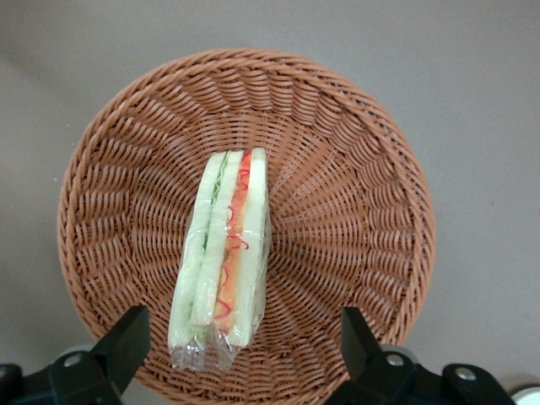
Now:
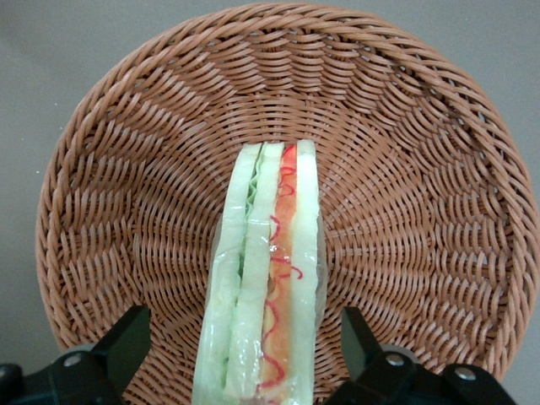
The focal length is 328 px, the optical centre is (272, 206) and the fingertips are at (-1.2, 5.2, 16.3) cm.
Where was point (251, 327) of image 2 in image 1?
[210, 281]
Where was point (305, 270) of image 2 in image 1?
[251, 243]
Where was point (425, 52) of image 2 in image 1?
[340, 82]
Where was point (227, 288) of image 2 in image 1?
[194, 256]
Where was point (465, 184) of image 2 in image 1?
[382, 179]
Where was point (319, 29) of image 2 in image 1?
[260, 67]
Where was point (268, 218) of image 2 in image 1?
[227, 207]
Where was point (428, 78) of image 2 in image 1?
[341, 101]
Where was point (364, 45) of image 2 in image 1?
[295, 77]
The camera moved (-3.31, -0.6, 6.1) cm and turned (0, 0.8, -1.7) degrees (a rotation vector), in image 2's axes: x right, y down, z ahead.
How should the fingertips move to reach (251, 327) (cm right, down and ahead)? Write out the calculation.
Match in image 1: (210, 281)
Lens distortion: small
With the camera's turn undone = (210, 281) rotated by (0, -0.8, 1.7) degrees = (203, 279)
Disparity in x = 203 - 251 = -48 px
Pixels from centre = 203 - 272 = -69 px
Depth = (focal length × move right - pixels from centre × move ahead) / disparity = (328 × (-3.31) - (-69) × 6.1) / (-48) = (-1085.68 - (-420.9)) / (-48) = -664.78 / (-48) = 13.8 cm
Right of the camera = (x - centre x) × depth / focal length = (251 - 272) × 13.8 / 328 = -0.9 cm
Down from the camera = (y - centre y) × depth / focal length = (327 - 206) × 13.8 / 328 = 5.1 cm
Offset = (right, down, depth) - fingertips = (-0.9, 5.1, 13.8) - (-1.2, 5.2, 16.3) = (0.3, -0.1, -2.5) cm
Between the fingers? yes
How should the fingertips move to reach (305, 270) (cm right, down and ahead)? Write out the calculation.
Match in image 1: (251, 243)
Lens distortion: small
With the camera's turn undone = (251, 243) rotated by (0, -0.8, 1.7) degrees = (245, 242)
Disparity in x = 245 - 305 = -60 px
Pixels from centre = 245 - 272 = -27 px
Depth = (focal length × move right - pixels from centre × move ahead) / disparity = (328 × (-3.31) - (-27) × 6.1) / (-60) = (-1085.68 - (-164.7)) / (-60) = -920.98 / (-60) = 15.3 cm
Right of the camera = (x - centre x) × depth / focal length = (305 - 272) × 15.3 / 328 = 1.5 cm
Down from the camera = (y - centre y) × depth / focal length = (270 - 206) × 15.3 / 328 = 3.0 cm
Offset = (right, down, depth) - fingertips = (1.5, 3.0, 15.3) - (-1.2, 5.2, 16.3) = (2.7, -2.2, -1.0) cm
Between the fingers? no
